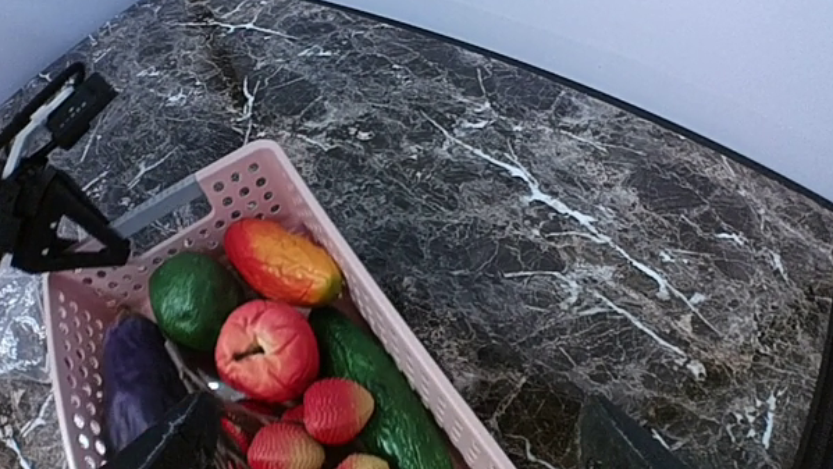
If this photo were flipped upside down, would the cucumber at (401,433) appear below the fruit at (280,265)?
no

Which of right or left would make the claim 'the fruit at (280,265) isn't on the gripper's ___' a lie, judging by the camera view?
left

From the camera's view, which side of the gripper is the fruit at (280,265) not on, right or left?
right

